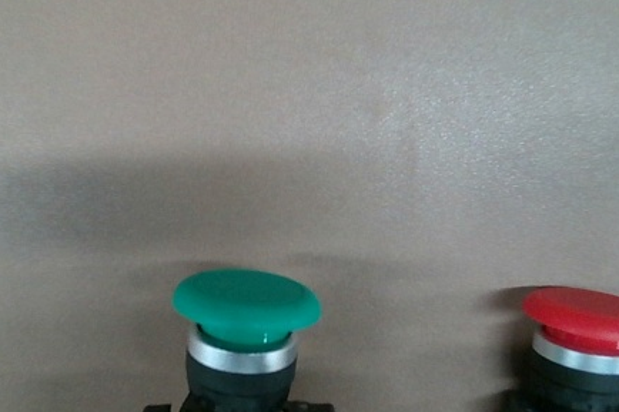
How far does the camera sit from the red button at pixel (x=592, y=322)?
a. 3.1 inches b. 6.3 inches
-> b. 6.3 inches
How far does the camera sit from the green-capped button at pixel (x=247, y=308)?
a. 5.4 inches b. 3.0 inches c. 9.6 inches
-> a. 5.4 inches
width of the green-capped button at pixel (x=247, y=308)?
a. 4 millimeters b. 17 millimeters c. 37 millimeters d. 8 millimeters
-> c. 37 millimeters
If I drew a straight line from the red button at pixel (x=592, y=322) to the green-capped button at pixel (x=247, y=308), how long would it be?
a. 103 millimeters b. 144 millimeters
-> a. 103 millimeters
